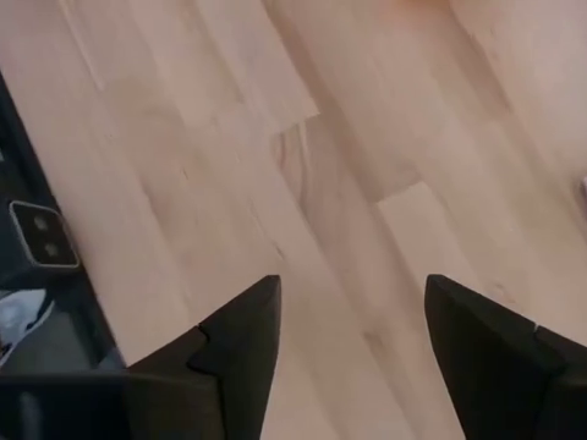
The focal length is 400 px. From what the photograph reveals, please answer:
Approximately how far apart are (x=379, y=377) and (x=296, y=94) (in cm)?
21.2

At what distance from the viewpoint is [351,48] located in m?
0.307

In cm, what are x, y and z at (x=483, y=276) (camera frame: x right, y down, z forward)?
(13.8, 4.1, 27.5)

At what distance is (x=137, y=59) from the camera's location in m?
0.305

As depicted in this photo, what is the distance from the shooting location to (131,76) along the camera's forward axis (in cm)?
30.3

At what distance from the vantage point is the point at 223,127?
29.5 centimetres

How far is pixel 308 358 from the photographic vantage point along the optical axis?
0.267 metres

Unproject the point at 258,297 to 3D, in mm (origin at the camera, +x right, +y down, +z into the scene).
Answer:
(-7, 17, 88)

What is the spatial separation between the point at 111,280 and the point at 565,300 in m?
0.321

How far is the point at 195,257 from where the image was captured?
0.915ft

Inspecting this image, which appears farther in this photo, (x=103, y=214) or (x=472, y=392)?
(x=103, y=214)

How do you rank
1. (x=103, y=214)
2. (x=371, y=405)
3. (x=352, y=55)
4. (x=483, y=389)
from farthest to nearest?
(x=352, y=55)
(x=103, y=214)
(x=371, y=405)
(x=483, y=389)

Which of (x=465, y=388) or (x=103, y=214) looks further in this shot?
(x=103, y=214)

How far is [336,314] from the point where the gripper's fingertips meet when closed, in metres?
0.170

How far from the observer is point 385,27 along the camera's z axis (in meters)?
0.310

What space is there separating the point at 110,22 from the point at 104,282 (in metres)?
0.196

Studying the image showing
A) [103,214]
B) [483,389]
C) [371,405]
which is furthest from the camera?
[103,214]

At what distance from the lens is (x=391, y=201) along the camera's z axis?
28.5 cm

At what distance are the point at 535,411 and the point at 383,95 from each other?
27.2cm

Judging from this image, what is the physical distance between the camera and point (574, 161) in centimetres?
29.0

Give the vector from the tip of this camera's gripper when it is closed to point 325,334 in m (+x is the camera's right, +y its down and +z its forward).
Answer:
(0.003, 0.059, 0.161)

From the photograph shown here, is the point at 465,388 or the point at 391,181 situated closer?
the point at 465,388

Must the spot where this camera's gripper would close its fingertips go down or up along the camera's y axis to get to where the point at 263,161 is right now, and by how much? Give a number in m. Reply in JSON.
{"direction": "up", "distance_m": 0.062}

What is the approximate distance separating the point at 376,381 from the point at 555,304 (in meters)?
0.143

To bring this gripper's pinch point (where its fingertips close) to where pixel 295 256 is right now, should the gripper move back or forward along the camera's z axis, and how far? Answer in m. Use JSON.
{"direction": "forward", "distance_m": 0.171}

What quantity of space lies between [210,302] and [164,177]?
0.310ft

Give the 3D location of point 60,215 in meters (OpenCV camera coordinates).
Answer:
(-0.154, -0.003, 0.275)
